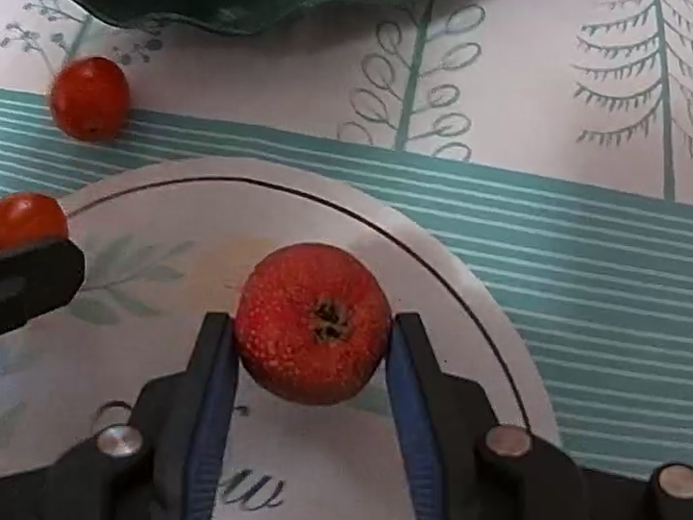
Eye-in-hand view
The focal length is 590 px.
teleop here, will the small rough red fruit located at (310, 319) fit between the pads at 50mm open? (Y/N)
Y
